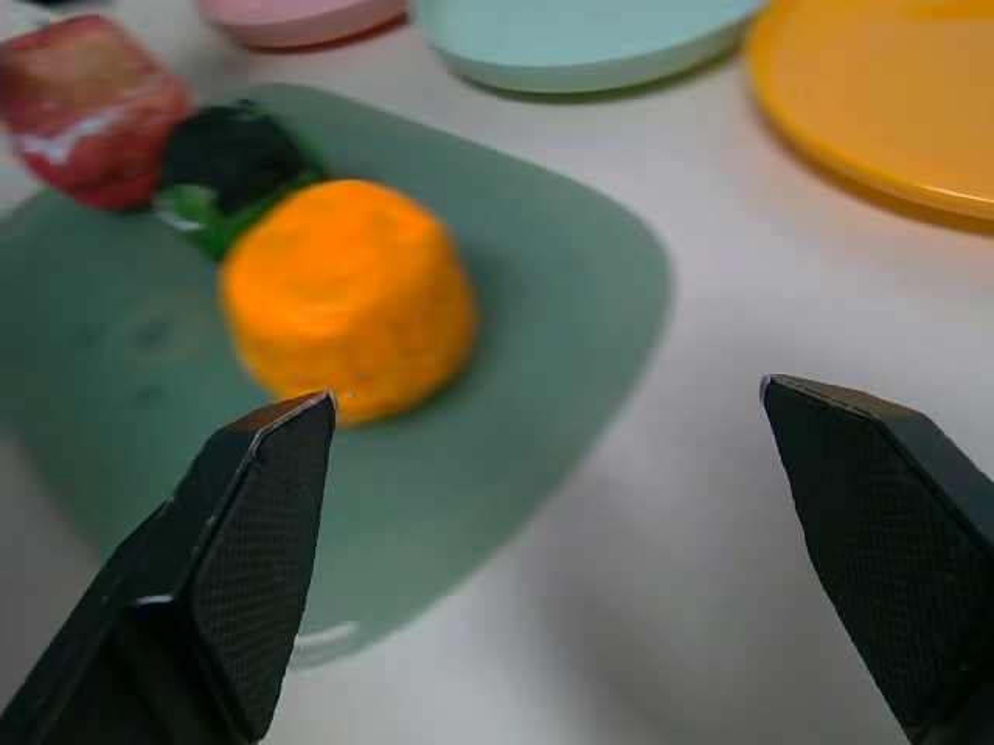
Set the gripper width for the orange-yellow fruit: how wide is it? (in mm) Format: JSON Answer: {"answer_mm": 66}
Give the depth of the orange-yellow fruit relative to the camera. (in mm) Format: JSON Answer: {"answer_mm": 156}
